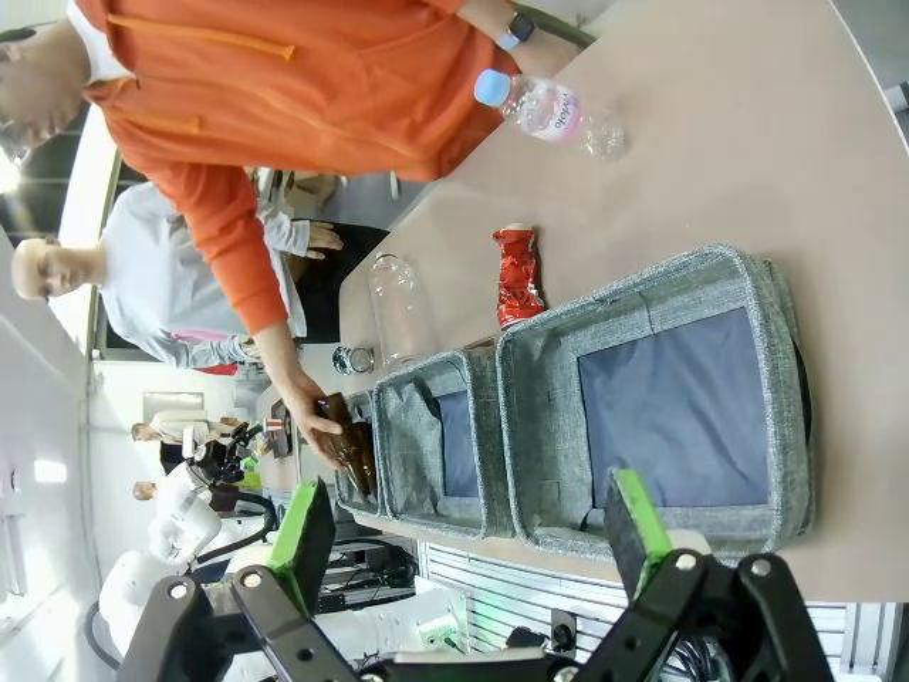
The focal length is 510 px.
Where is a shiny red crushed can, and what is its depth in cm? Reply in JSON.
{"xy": [519, 270], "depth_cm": 59.6}
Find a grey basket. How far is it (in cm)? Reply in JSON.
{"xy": [708, 283], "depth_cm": 38.7}
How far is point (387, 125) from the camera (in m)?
0.677
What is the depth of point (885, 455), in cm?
26.3
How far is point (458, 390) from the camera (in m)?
0.750
